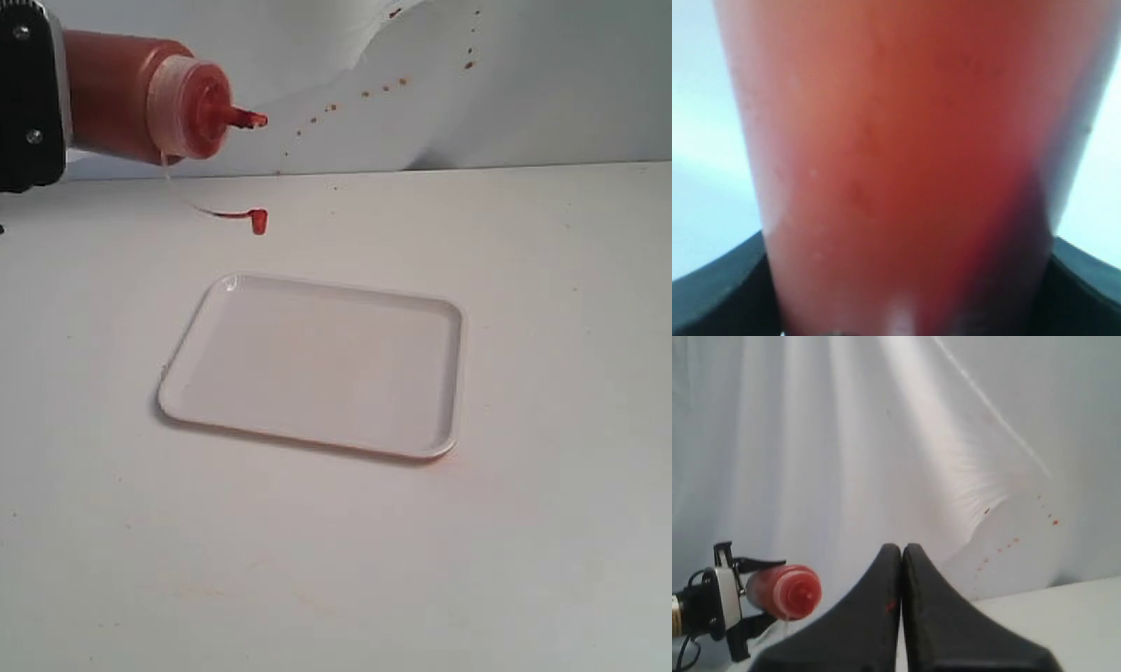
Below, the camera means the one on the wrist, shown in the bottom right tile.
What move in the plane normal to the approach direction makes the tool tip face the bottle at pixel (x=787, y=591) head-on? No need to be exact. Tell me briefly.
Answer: Just 5 inches to the left and 8 inches down.
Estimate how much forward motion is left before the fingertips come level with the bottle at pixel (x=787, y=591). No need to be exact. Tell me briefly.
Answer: 11 inches.
